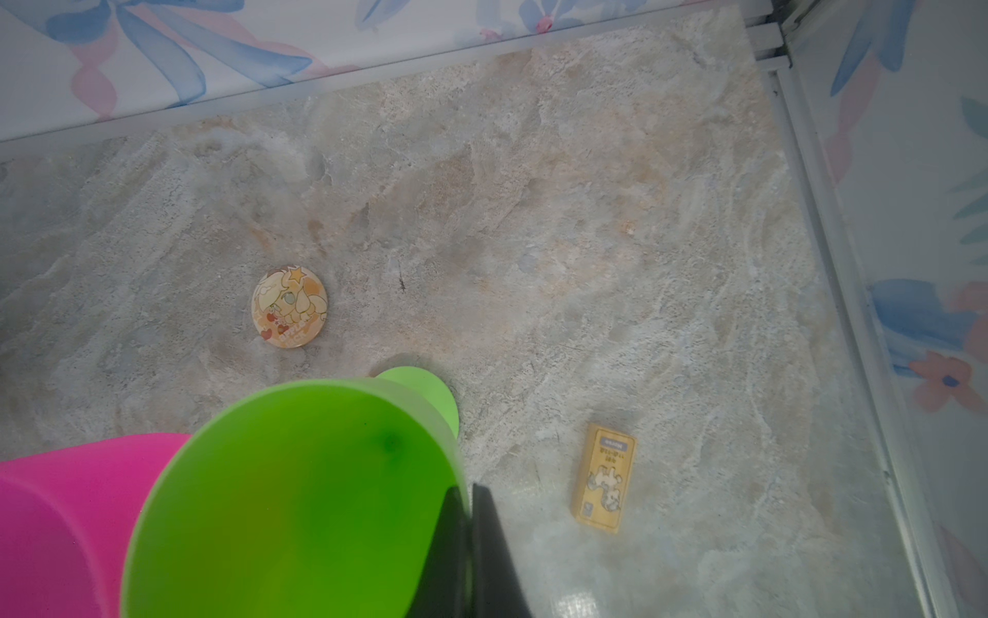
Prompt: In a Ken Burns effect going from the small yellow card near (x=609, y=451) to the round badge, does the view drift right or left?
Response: Left

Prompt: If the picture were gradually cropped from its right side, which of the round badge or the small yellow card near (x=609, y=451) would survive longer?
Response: The round badge

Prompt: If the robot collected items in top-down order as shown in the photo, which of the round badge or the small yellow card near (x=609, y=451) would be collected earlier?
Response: The round badge

